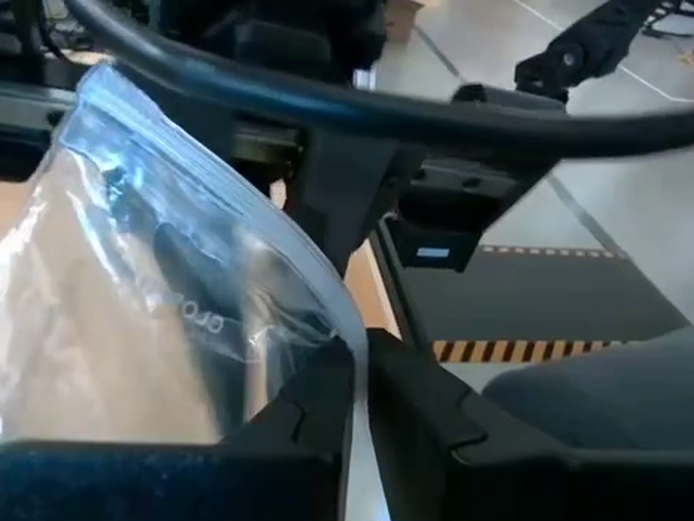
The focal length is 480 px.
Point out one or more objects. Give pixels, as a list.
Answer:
- bag (184, 293)

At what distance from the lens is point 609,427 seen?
0.544 metres

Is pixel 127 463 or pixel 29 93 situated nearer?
pixel 127 463

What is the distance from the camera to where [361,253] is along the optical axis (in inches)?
16.35

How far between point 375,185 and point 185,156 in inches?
1.85

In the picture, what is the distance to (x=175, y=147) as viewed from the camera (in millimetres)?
99

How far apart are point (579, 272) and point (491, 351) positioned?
24.91 inches

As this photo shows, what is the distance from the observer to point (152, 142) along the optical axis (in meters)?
0.100

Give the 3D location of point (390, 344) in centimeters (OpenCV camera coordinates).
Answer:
(0.8, 1.6, 9.6)

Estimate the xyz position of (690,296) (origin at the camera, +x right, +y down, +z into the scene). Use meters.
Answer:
(1.240, 0.131, 1.851)

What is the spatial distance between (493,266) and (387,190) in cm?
165.5

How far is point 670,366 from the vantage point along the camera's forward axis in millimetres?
568

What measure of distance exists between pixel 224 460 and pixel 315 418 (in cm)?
3.2

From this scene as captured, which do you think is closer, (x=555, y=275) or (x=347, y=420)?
(x=347, y=420)

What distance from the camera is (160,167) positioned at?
0.337 ft

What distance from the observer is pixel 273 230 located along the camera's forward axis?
0.102 m

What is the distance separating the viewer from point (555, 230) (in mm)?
2008

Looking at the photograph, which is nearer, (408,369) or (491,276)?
(408,369)
